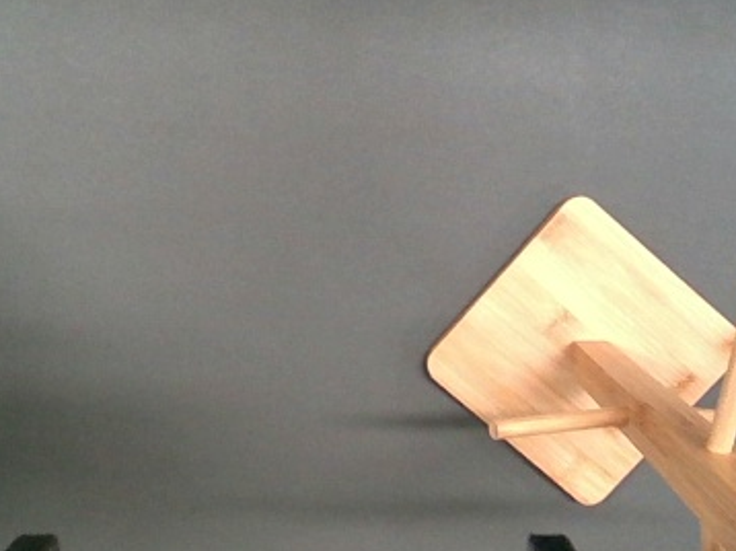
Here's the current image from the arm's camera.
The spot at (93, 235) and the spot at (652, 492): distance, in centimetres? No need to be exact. 44 cm
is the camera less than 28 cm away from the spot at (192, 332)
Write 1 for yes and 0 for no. 0
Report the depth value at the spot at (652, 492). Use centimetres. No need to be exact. 58 cm
